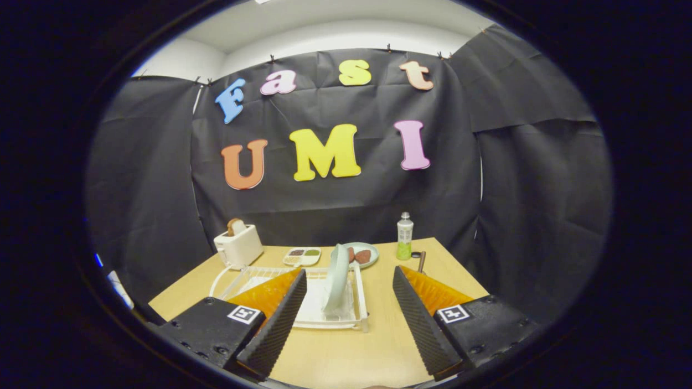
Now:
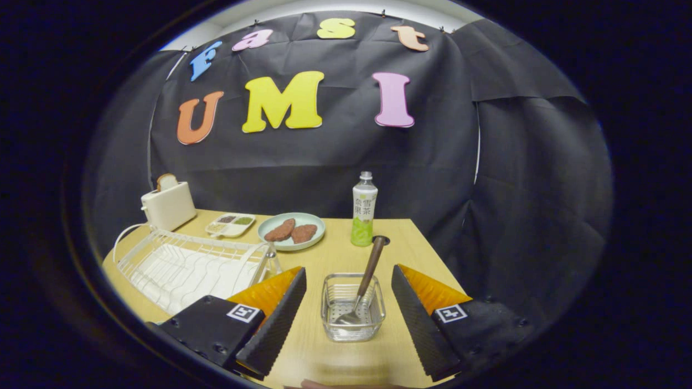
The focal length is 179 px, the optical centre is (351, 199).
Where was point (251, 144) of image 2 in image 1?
[302, 190]
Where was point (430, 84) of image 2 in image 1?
[438, 126]
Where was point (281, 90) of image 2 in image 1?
[323, 143]
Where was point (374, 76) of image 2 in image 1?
[395, 125]
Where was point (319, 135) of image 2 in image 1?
[359, 181]
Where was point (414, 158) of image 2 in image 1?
[432, 191]
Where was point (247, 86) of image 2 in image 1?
[291, 137]
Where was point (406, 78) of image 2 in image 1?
[420, 123]
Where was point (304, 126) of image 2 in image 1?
[347, 175]
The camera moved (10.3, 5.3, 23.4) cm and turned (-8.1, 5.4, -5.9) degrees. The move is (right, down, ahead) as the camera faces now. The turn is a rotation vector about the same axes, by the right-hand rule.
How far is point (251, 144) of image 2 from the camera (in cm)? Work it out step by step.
In image 1: (302, 190)
Lens distortion: too large to triangulate
Depth ~ 61.8 cm
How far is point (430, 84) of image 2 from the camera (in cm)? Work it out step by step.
In image 1: (438, 126)
Lens distortion: too large to triangulate
Depth ~ 56.2 cm
